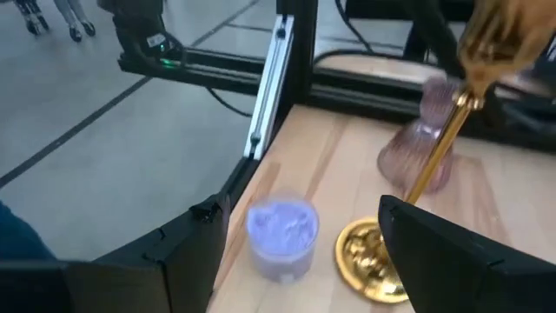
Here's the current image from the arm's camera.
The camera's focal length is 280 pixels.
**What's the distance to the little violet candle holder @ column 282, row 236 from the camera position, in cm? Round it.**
20

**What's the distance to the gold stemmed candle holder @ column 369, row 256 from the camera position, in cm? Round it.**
21

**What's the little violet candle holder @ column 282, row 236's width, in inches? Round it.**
2

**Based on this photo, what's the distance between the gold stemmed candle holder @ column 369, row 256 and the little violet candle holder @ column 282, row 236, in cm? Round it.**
7

